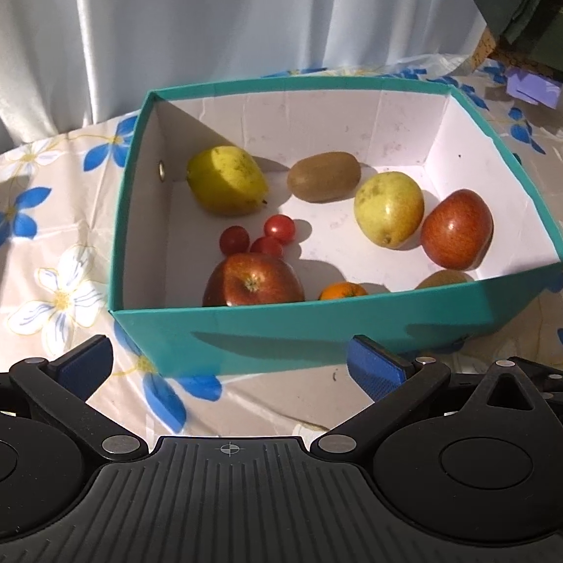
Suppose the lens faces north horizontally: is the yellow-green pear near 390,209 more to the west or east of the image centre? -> east
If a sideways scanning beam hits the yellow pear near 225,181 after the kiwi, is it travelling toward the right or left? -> left
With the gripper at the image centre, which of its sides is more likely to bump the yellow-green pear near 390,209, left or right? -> right
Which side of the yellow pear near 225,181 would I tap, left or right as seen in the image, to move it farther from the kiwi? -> right
